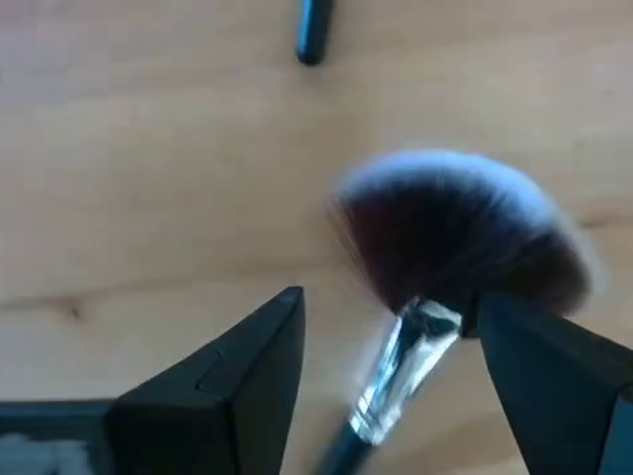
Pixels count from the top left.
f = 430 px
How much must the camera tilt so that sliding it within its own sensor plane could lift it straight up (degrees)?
68

